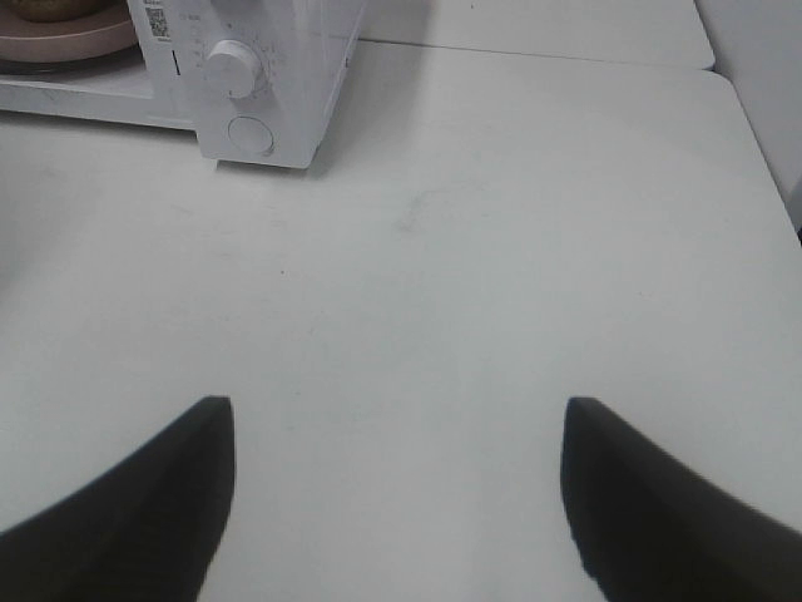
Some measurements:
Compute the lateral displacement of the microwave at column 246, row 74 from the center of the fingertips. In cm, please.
left: 10.2
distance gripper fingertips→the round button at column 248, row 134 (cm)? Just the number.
42.8
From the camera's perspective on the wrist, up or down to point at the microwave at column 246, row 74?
up
